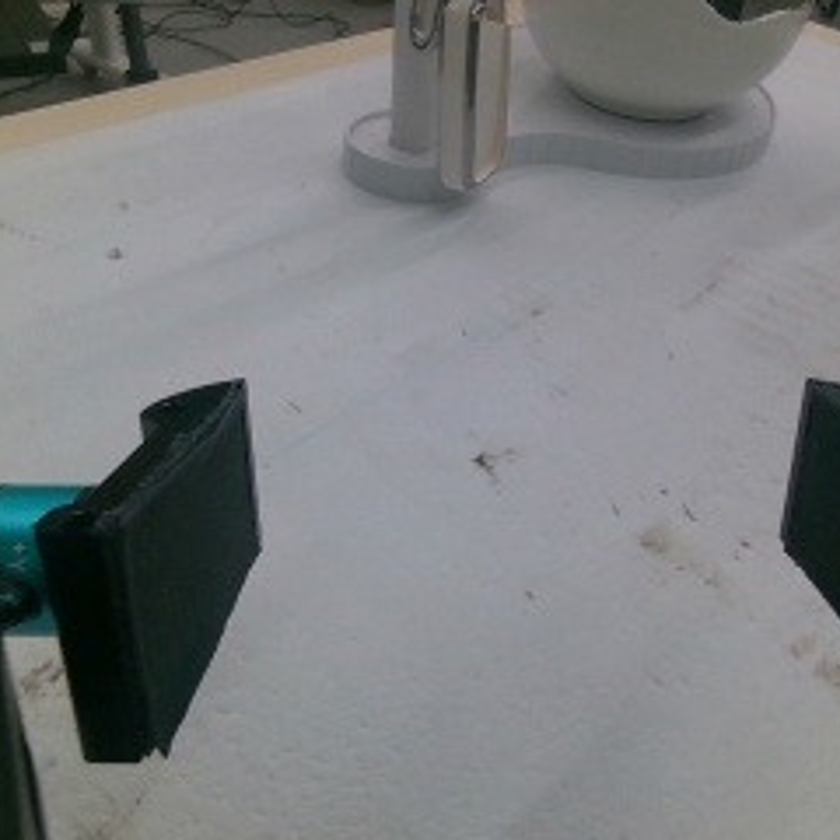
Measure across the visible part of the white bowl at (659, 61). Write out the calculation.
Physical size: about 10.7 cm
Edge pixels: (544, 59), (782, 59)
Apparent size = 782 - 544 = 238 px
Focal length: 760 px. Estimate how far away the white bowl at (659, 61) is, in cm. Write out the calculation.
Distance from the camera = focal length * physical size / apparent size = 760 * 10.7 / 238 = 34.2 cm
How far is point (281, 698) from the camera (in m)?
0.159
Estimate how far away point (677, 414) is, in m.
0.239
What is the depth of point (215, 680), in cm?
16.0
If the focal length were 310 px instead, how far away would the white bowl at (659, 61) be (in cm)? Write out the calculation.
Distance from the camera = focal length * physical size / apparent size = 310 * 10.7 / 238 = 13.9 cm
